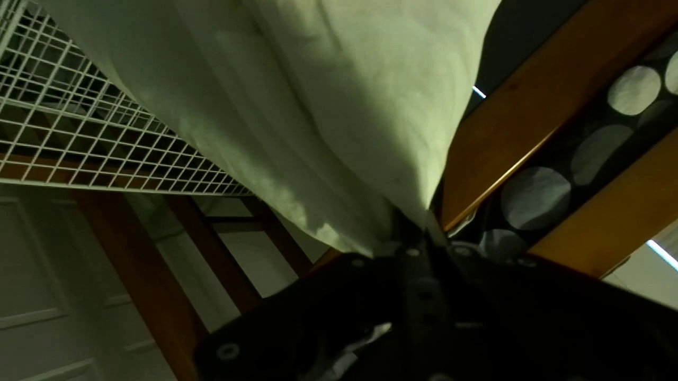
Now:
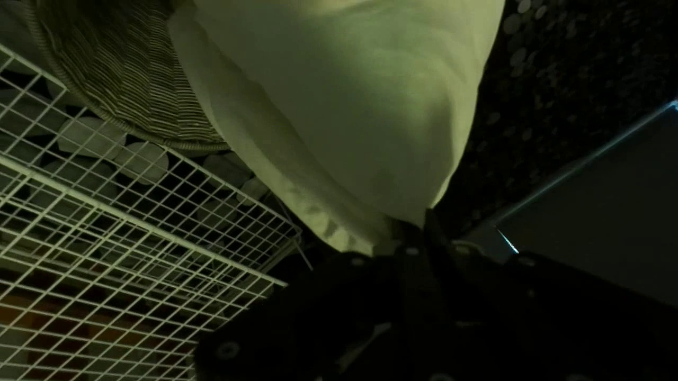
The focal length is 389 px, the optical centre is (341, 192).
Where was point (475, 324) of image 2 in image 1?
on the gripper
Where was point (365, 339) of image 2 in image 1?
on the gripper
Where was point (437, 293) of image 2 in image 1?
on the gripper
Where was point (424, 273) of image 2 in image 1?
on the gripper
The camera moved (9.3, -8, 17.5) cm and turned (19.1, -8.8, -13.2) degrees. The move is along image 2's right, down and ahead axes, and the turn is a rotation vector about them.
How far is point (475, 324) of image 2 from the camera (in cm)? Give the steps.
In image 1: it moves with the camera, so can't triangulate
Depth ≈ 9.8 cm
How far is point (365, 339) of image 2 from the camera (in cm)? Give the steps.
In image 1: it moves with the camera, so can't triangulate
Depth ≈ 12.2 cm
